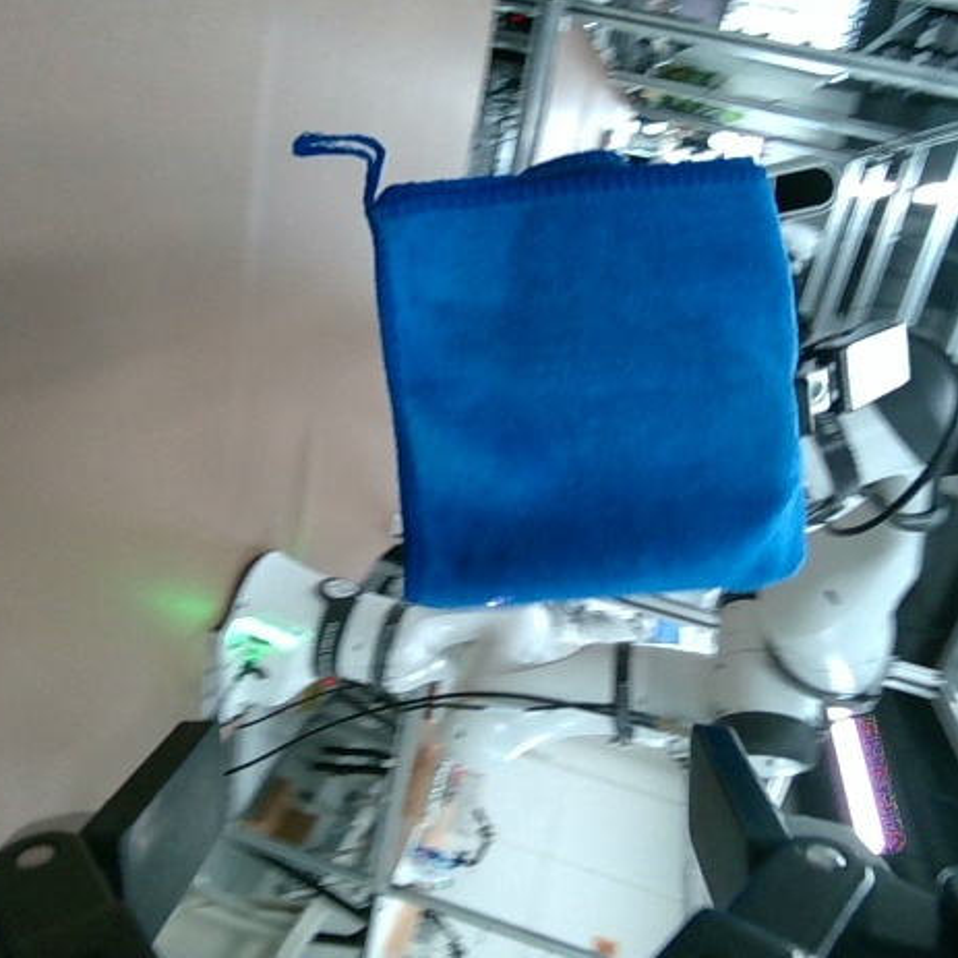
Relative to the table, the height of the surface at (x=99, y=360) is 0.0 centimeters.
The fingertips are 39.6 centimeters off the table.
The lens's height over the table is 41.4 centimeters.
